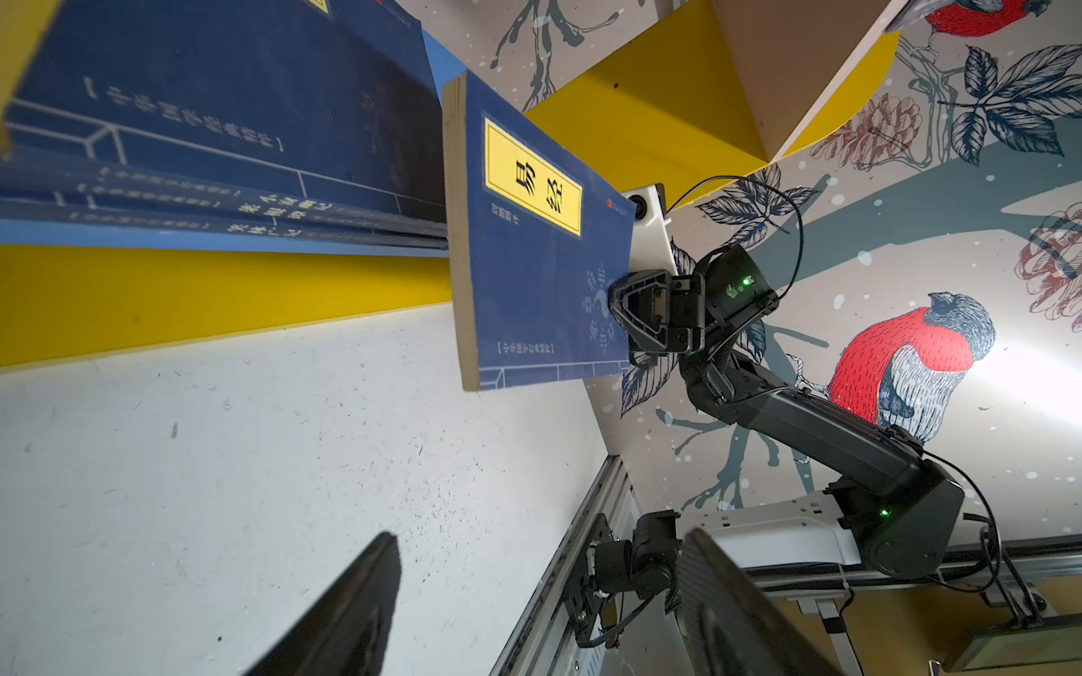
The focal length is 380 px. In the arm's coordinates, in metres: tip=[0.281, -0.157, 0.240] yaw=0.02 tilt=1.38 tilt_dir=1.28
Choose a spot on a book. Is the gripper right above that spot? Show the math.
Book: at (539, 221)
Spot straight below the gripper: (137, 629)
Gap right in the image: about 0.009 m
Gap up in the image: about 0.150 m
Image right, in the arm's axes = (cos(yaw), sin(yaw)) = (cos(0.02), sin(0.02)) = (1.000, 0.020)
Image up, in the arm's axes = (-sin(yaw), cos(yaw)) = (-0.020, 1.000)
Move = gap right * image right + gap up * image up = 0.009 * (1.000, 0.020) + 0.150 * (-0.020, 1.000) = (0.006, 0.150) m
New position = tip + move = (0.281, -0.157) + (0.006, 0.150) = (0.287, -0.007) m
Distance to move = sqrt(0.006^2 + 0.150^2) = 0.150 m
Lined up (within 0.02 m)? 0.150 >= 0.02, so no
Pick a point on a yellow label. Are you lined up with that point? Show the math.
Yellow label: at (520, 174)
Spot straight below the gripper: (137, 629)
Gap right in the image: about -0.014 m, after correcting for the viewing angle (in raw pixels, the point is right of the landing spot)
Gap up in the image: about 0.155 m
Image right, in the arm's axes = (cos(yaw), sin(yaw)) = (cos(0.02), sin(0.02)) = (1.000, 0.020)
Image up, in the arm's axes = (-sin(yaw), cos(yaw)) = (-0.020, 1.000)
Move = gap right * image right + gap up * image up = -0.014 * (1.000, 0.020) + 0.155 * (-0.020, 1.000) = (-0.017, 0.155) m
New position = tip + move = (0.281, -0.157) + (-0.017, 0.155) = (0.264, -0.002) m
Distance to move = sqrt((-0.017)^2 + 0.155^2) = 0.156 m
Lined up (within 0.02 m)? 0.156 >= 0.02, so no
